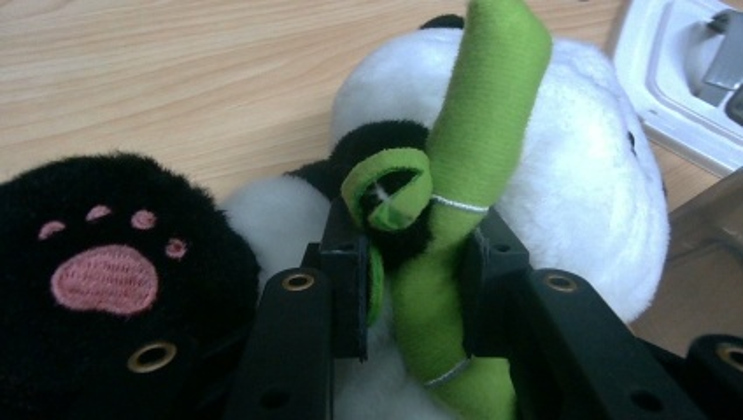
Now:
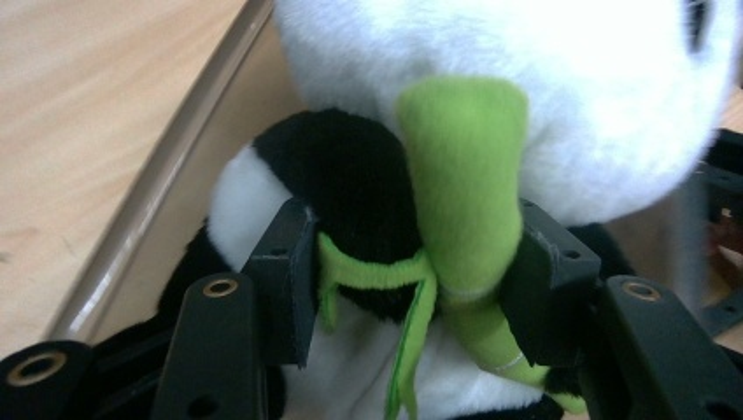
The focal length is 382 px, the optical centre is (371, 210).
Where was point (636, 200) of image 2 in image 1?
moved
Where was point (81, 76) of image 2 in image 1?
[258, 59]
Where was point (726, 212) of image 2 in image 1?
out of view
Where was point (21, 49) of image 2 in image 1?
[208, 25]
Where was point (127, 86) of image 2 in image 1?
[300, 78]
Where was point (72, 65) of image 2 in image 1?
[251, 48]
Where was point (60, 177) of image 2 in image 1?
[224, 149]
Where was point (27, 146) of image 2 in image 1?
[197, 112]
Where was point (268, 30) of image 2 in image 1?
hidden
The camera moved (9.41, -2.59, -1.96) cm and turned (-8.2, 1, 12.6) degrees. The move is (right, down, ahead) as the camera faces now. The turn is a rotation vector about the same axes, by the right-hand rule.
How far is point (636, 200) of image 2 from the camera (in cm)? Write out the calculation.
In image 1: it moved, so can't triangulate
Depth by eye ≈ 12.6 cm
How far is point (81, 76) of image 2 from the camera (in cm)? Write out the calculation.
In image 1: (258, 59)
Lens distortion: small
Without the rotation = (258, 59) rotated by (8.2, -1, -12.6) degrees = (204, 23)
Shift in x = 204 - 81 = 123 px
Pixels from centre = 204 - 371 = -167 px
Depth = (focal length * move right - pixels from centre * move ahead) / shift = (382 * 9.41 - (-167) * (-1.96)) / 123 = (3594.62 - 327.32) / 123 = 3267.3 / 123 = 26.6 cm
